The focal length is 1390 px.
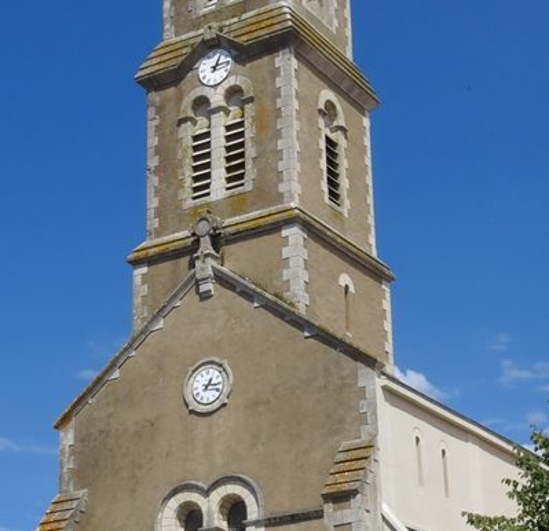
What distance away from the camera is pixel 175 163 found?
1288 inches

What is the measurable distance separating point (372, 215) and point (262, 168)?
12.5 feet

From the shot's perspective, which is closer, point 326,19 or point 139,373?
point 139,373

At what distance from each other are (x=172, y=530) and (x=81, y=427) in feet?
10.9

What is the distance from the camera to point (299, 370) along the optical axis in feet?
86.2

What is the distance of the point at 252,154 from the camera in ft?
104

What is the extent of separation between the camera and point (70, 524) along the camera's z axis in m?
27.2

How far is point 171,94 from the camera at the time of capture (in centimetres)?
3343

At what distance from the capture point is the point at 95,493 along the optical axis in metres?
27.7

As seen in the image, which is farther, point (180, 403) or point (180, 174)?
point (180, 174)

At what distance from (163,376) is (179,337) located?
2.77 feet

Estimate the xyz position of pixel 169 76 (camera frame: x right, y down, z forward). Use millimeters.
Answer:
(-2504, -4525, 33506)

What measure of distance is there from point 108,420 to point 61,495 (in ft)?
5.87

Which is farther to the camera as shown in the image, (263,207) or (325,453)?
(263,207)

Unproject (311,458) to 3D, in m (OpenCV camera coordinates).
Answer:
(0.68, 3.54, 25.49)

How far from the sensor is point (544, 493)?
21199 mm

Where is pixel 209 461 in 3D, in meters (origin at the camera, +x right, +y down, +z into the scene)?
(-1.24, 3.76, 26.63)

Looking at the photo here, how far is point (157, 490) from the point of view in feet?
88.6

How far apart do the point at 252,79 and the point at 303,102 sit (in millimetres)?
1311

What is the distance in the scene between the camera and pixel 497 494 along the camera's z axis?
30.3 meters

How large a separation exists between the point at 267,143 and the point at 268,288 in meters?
3.64
